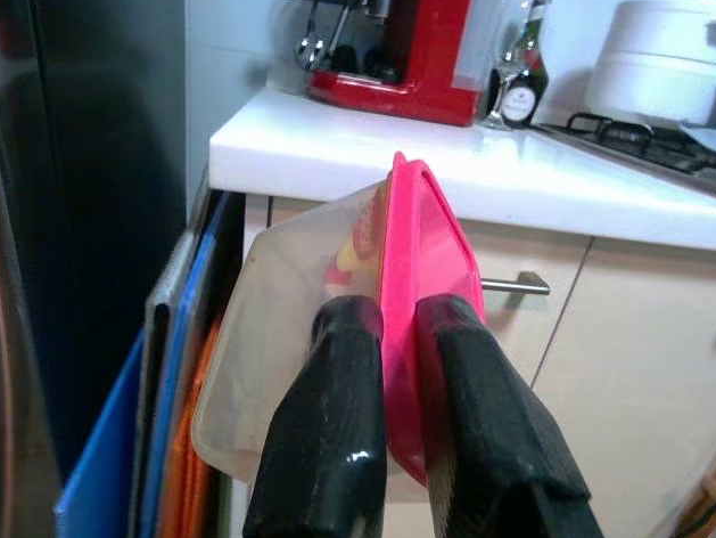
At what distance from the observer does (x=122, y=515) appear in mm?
340

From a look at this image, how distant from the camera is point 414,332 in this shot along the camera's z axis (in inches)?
3.74

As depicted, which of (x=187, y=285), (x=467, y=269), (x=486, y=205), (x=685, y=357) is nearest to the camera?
(x=467, y=269)

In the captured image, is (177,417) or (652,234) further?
(652,234)

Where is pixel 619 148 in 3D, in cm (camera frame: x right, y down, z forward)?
(37.7, -17.3, 66.1)

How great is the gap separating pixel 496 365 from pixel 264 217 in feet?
1.03

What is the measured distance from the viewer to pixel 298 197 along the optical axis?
0.36 metres

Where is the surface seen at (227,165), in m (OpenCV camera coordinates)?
(-0.096, -0.075, 0.339)

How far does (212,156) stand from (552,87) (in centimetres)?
72.8

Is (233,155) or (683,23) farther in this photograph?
(683,23)

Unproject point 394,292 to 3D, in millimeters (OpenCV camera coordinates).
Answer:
(8, 5, 103)

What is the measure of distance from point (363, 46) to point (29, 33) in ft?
1.69

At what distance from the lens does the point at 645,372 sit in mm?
492

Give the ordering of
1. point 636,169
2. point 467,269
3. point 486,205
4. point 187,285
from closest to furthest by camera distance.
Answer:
point 467,269, point 187,285, point 486,205, point 636,169

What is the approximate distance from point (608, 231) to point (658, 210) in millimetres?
48

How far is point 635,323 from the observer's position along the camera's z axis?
46.1 cm

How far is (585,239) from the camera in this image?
1.348ft

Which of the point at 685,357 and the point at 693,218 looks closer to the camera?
the point at 693,218

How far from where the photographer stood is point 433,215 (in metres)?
0.15

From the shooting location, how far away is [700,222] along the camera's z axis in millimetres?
405

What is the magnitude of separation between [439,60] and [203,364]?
1.665 ft

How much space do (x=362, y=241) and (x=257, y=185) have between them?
22.0 cm

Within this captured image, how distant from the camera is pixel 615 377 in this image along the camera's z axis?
1.610 ft
